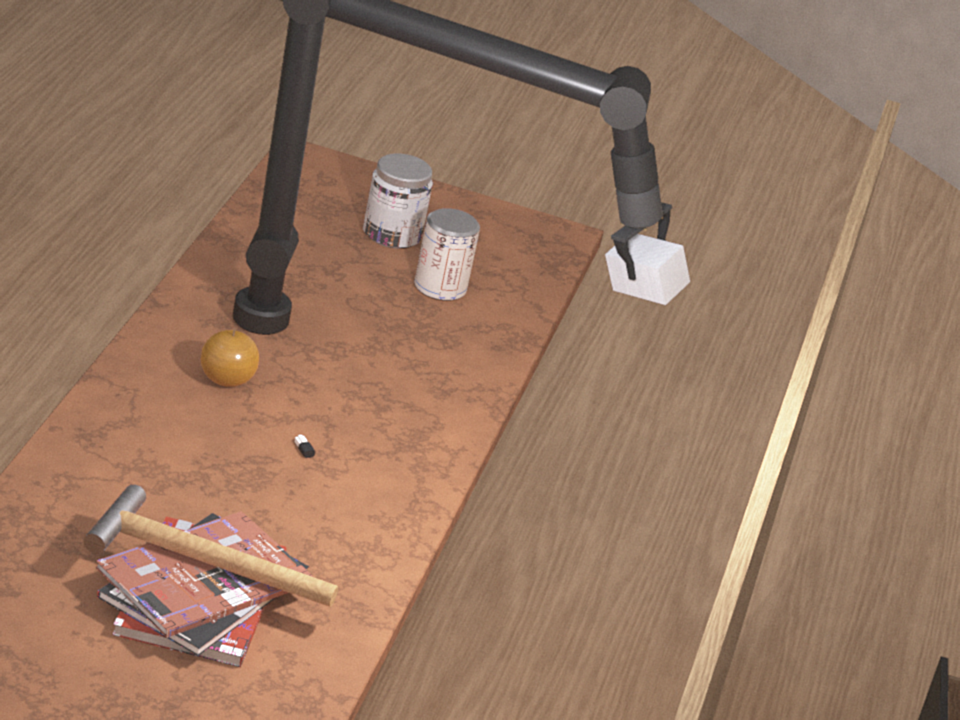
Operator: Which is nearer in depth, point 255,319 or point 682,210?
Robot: point 255,319
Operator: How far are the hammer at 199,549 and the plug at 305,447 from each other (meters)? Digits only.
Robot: 0.32
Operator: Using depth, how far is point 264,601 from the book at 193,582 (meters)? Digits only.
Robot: 0.08
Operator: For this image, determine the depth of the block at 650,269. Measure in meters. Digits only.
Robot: 3.24
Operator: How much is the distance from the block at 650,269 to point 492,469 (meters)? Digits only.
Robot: 1.24
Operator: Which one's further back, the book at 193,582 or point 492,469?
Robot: point 492,469
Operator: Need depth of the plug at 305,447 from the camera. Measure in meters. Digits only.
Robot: 3.16
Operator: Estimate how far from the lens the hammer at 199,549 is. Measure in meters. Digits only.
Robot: 2.87
